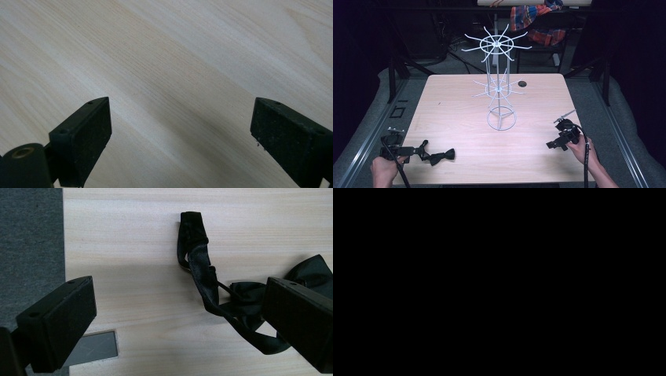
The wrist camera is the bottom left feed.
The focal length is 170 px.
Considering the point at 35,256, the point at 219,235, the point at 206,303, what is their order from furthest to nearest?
the point at 35,256
the point at 219,235
the point at 206,303

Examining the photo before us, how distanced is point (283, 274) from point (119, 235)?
0.166m

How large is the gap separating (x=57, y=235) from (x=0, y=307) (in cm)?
41.5

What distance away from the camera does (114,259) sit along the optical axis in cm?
14.6

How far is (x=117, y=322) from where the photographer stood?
5.71 inches

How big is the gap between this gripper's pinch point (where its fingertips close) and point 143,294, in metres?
0.049

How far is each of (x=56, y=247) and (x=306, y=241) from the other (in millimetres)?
922

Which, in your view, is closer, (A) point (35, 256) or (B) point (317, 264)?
(B) point (317, 264)

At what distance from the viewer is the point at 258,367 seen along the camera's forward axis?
0.166 m

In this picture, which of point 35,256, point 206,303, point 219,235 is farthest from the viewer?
point 35,256

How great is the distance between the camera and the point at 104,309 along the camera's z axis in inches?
5.65

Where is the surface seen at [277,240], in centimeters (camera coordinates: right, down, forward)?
(11.4, -4.3, 17.4)

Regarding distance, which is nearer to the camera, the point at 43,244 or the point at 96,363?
the point at 96,363

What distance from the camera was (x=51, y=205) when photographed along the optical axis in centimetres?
80.2

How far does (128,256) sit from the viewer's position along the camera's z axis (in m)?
0.149

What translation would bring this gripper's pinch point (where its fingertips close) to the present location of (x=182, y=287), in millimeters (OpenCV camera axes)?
(5, 3, 44)

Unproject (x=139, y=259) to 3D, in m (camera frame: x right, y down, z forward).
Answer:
(-0.024, -0.020, 0.150)

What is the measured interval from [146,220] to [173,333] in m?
0.104

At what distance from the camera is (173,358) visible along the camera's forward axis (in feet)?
0.499

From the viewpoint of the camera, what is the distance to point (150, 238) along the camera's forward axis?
0.152 meters

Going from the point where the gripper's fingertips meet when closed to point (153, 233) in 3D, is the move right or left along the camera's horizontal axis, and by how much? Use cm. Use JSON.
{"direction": "left", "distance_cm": 2.2}

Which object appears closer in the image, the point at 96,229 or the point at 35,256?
the point at 96,229

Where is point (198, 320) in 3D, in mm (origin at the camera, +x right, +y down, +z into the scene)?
(29, 36, 157)

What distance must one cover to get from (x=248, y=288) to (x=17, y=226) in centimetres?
101.9

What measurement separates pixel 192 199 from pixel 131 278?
0.306 ft

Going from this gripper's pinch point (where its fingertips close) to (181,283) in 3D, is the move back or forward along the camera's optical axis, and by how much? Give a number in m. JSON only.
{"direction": "forward", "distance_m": 0.044}

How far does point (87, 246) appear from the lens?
0.143 meters
